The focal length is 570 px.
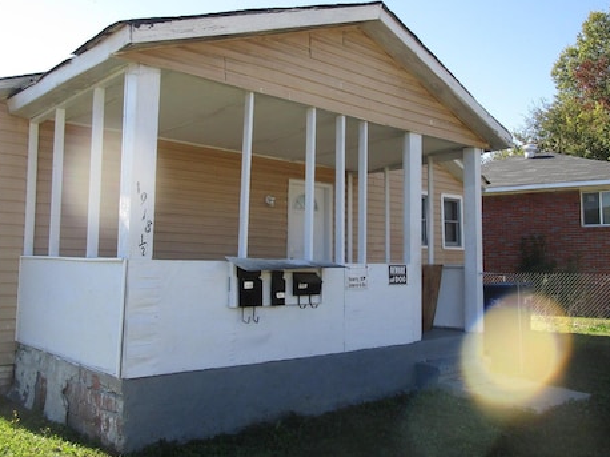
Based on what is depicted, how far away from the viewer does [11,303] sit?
6.20 metres

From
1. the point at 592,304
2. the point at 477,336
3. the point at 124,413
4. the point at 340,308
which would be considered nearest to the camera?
the point at 124,413

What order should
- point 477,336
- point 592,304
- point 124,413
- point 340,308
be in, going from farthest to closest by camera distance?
point 592,304 → point 477,336 → point 340,308 → point 124,413

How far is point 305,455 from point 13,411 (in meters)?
3.02

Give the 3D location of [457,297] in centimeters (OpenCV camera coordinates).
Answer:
(211, 95, 797)

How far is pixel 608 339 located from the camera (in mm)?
10648

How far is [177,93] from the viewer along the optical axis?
18.8 feet

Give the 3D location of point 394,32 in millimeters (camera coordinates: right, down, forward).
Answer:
(1045, -2277, 6561)

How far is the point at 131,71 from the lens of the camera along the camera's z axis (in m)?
4.64

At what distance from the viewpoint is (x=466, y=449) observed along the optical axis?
4.70 meters

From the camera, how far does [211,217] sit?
8.15m

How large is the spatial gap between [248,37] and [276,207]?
3.96m

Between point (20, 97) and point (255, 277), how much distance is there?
316 centimetres

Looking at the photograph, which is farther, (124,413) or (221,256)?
(221,256)

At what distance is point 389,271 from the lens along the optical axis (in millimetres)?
6660

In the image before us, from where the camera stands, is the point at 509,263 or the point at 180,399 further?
the point at 509,263

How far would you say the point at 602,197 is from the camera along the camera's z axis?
15287 millimetres

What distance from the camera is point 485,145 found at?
322 inches

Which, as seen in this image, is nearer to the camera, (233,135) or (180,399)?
(180,399)

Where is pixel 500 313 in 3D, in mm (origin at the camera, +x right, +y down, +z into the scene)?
(2550, 1108, 7564)

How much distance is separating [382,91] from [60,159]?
3756mm

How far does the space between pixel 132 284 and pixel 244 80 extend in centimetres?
221

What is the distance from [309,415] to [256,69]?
3.39 m
